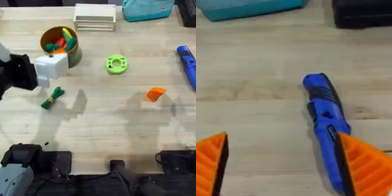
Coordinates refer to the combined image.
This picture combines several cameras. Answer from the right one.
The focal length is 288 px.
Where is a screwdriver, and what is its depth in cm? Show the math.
Position in the image: (325, 123)
Opposite edges: (315, 137), (350, 127)
Size in the image = sqrt((350 - 315)^2 + (137 - 127)^2) = 36 px
Actual size: about 5.5 cm
Distance = focal length * actual size / size in the image = 288 * 5.5 / 36 = 44.0 cm
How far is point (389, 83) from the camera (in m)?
0.507
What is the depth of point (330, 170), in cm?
40.3
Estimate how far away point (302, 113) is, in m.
0.489
